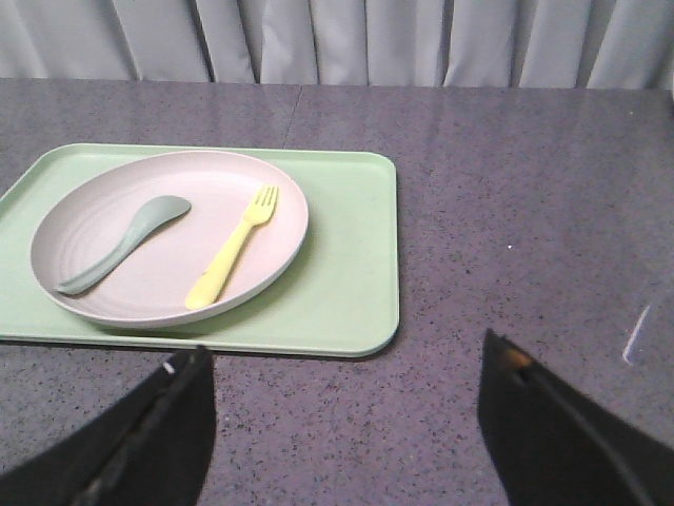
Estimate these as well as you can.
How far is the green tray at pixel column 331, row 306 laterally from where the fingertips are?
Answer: Left: 0.3 in
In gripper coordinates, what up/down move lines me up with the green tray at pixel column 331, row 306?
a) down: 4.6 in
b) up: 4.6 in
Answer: a
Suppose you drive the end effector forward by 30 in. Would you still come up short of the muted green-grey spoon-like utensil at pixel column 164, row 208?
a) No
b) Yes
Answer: a
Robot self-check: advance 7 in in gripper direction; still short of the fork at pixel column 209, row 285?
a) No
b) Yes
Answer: b
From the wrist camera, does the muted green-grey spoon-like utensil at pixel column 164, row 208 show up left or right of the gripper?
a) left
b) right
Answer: a
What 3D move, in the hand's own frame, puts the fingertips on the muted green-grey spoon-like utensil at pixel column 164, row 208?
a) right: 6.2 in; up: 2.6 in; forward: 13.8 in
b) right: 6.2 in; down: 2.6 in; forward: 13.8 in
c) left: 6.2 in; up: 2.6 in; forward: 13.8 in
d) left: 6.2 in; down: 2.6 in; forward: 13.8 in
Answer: d
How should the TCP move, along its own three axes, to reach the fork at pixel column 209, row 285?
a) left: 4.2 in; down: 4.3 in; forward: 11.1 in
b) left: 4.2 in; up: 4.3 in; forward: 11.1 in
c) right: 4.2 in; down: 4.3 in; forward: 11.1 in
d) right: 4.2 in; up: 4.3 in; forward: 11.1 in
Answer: a
